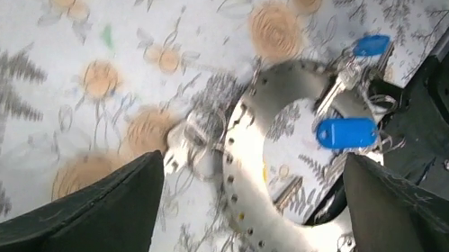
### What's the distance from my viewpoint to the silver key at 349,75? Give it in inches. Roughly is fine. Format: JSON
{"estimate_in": 11}

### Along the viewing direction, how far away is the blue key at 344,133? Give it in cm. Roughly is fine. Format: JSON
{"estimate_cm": 28}

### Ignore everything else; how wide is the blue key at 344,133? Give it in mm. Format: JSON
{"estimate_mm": 22}

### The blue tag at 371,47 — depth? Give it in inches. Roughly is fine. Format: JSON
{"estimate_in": 11}

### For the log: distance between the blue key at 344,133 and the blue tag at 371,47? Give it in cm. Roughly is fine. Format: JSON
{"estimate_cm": 7}

